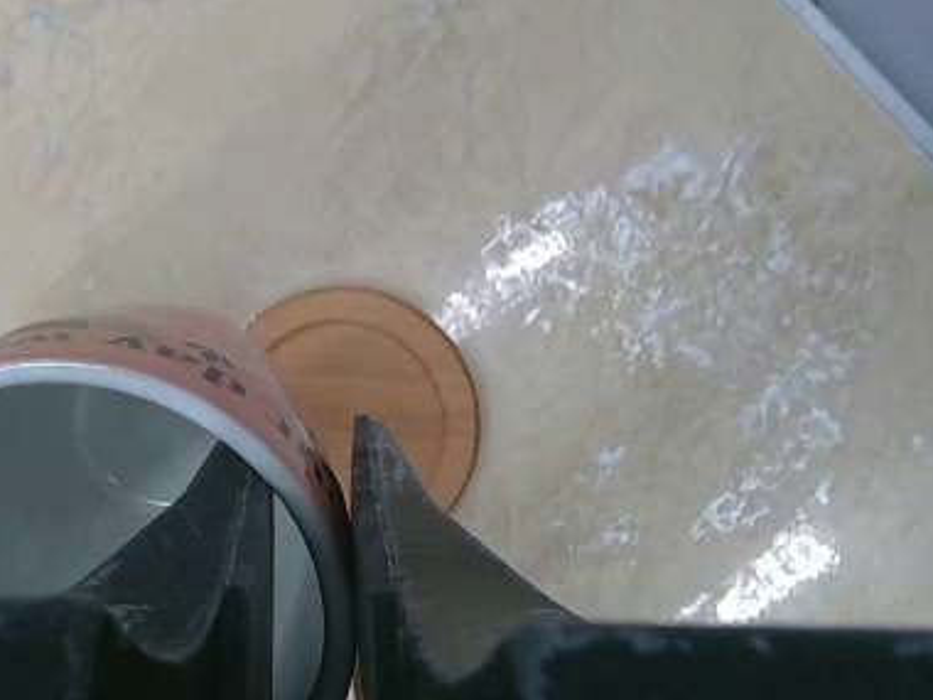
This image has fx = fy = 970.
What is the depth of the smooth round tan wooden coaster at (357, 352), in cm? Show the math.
Actual size ~ 8.2 cm
Opposite edges: (322, 287), (452, 505)
Apparent size = sqrt((452 - 322)**2 + (505 - 287)**2) = 254 px
Depth = focal length * actual size / apparent size = 970 * 8.2 / 254 = 31.3 cm
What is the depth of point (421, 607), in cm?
7.7
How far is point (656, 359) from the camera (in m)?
0.303
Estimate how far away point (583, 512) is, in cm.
30.6
